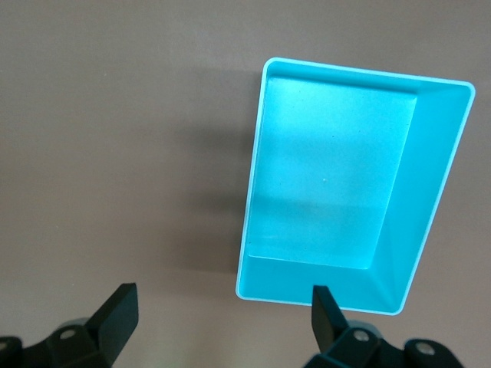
The three-part move needed to put the fingertips on the blue box near (x=355, y=145) is 17.8 centimetres to the right, 8.7 centimetres up and 29.7 centimetres forward.
